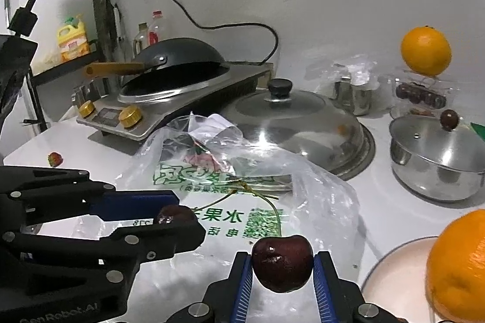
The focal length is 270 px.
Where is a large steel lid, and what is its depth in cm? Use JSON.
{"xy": [301, 122], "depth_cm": 38.4}
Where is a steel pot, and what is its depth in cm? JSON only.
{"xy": [442, 177], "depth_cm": 28.5}
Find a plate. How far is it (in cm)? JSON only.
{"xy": [394, 286], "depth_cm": 21.5}
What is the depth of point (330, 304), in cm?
8.2
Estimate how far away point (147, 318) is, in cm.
20.3
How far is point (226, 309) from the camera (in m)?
0.080
